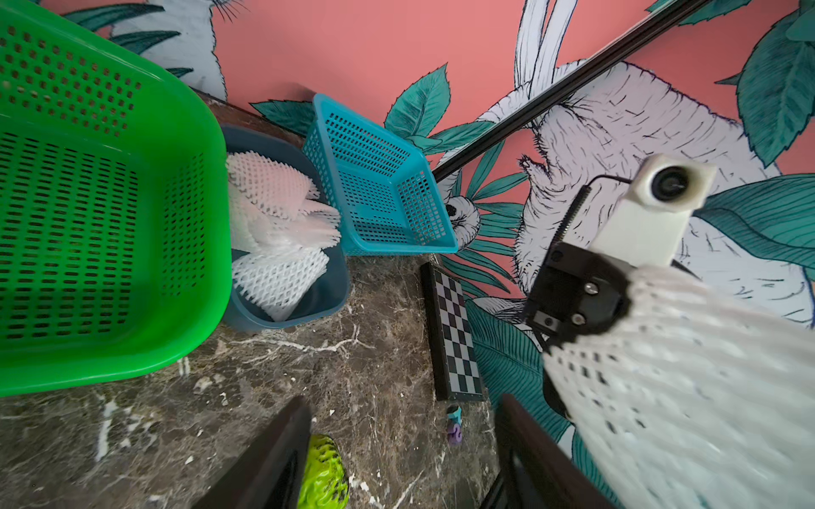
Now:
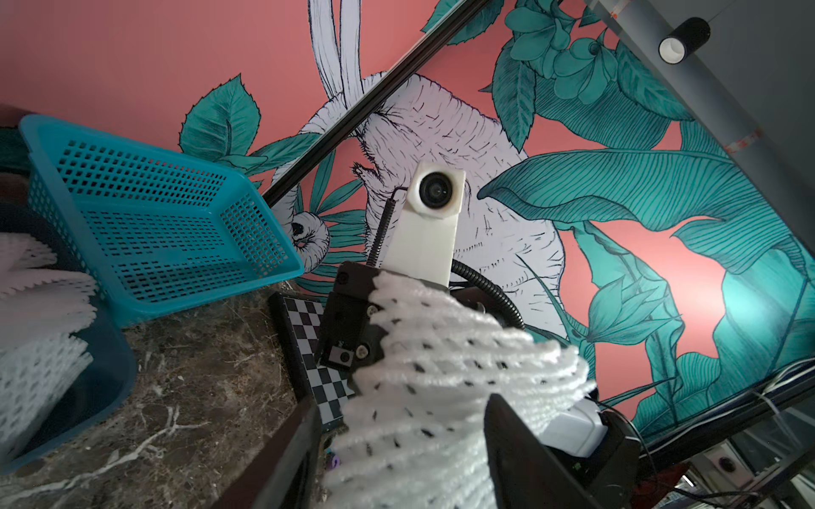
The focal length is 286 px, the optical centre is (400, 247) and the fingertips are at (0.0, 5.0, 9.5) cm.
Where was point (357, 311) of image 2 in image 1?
[569, 286]
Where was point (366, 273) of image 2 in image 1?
[581, 254]
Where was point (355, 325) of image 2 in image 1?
[567, 298]
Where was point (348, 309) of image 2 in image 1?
[560, 283]
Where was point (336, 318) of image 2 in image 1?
[548, 288]
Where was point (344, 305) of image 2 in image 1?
[555, 278]
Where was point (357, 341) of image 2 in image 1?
[571, 311]
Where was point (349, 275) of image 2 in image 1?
[563, 254]
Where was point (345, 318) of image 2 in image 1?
[556, 290]
